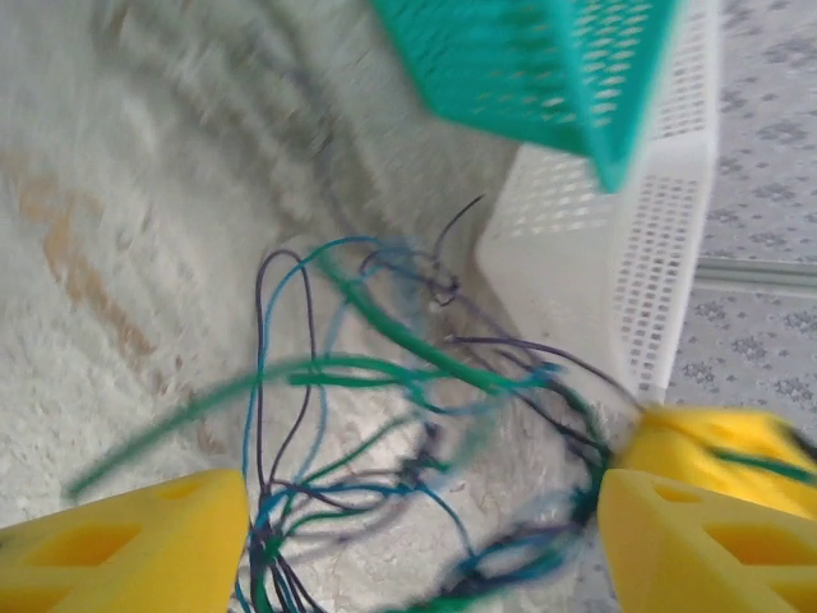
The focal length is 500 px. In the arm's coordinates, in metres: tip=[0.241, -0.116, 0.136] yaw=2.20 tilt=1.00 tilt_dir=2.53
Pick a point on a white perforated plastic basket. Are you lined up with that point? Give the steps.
White perforated plastic basket: pixel (591, 268)
Spot straight below the gripper: (109, 380)
Error right in the image ≈ 0.193 m
Error up in the image ≈ 0.027 m
Image right, in the arm's axes = (cos(yaw), sin(yaw)) = (cos(2.20), sin(2.20)) = (-0.589, 0.808)
Image up, in the arm's axes = (-sin(yaw), cos(yaw)) = (-0.808, -0.589)
Move = error right × image right + error up × image up = 0.193 × (-0.589, 0.808) + 0.027 × (-0.808, -0.589) = (-0.135, 0.140) m
Goal = tip + move = (0.241, -0.116) + (-0.135, 0.140) = (0.106, 0.024) m
Distance to move = √((-0.135)² + 0.140²) = 0.194 m
Lined up (within 0.02 m)? 0.194 ≥ 0.02, so no
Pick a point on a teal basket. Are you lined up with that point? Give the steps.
Teal basket: pixel (559, 75)
Spot straight below the gripper: (109, 380)
Error right in the image ≈ 0.117 m
Error up in the image ≈ 0.103 m
Image right, in the arm's axes = (cos(yaw), sin(yaw)) = (cos(2.20), sin(2.20)) = (-0.589, 0.808)
Image up, in the arm's axes = (-sin(yaw), cos(yaw)) = (-0.808, -0.589)
Move = error right × image right + error up × image up = 0.117 × (-0.589, 0.808) + 0.103 × (-0.808, -0.589) = (-0.152, 0.034) m
Goal = tip + move = (0.241, -0.116) + (-0.152, 0.034) = (0.089, -0.082) m
Distance to move = √((-0.152)² + 0.034²) = 0.156 m
Lined up (within 0.02 m)? 0.156 ≥ 0.02, so no
